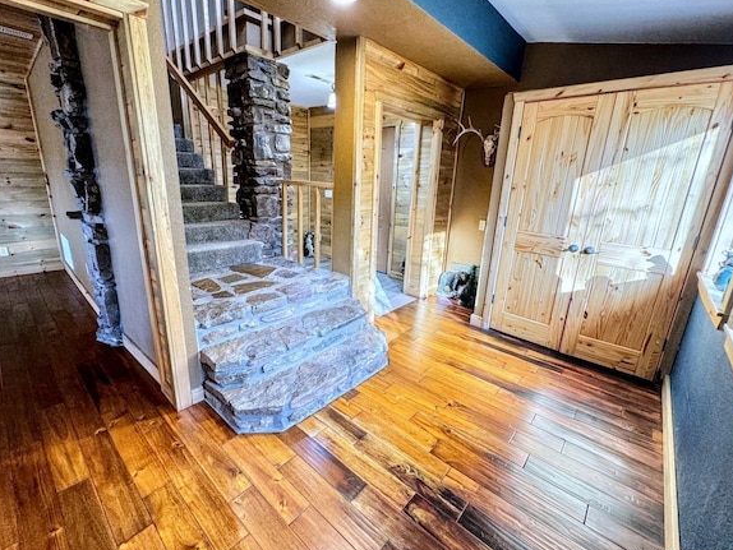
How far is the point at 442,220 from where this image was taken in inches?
151

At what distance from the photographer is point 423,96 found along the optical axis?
3.01m

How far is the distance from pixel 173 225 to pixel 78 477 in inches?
50.1

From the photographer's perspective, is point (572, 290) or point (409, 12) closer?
point (409, 12)

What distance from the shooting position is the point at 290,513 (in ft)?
4.68

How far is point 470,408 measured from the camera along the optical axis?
6.95ft

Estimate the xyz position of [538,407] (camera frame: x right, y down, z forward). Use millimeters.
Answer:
(1124, 868, 2154)

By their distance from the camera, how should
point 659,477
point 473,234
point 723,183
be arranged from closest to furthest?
point 659,477 → point 723,183 → point 473,234

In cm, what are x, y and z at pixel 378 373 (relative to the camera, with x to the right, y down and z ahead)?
(9, 75, 248)

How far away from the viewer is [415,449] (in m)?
1.78

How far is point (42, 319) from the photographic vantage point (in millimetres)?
3077

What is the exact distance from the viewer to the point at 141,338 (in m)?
2.37

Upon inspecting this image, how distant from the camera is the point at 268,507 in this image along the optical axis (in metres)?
1.45

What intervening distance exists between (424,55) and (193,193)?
2.65 metres

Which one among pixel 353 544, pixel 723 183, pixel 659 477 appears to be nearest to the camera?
pixel 353 544

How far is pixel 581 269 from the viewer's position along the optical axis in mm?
2563

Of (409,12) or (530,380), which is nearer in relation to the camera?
(409,12)

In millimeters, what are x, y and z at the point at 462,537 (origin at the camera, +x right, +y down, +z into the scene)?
(398, 1084, 1362)

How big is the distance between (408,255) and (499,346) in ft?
5.07

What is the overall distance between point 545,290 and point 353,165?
192 cm

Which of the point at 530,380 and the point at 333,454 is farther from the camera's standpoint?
the point at 530,380

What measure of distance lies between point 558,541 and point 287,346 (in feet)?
5.47

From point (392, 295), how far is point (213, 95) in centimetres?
328
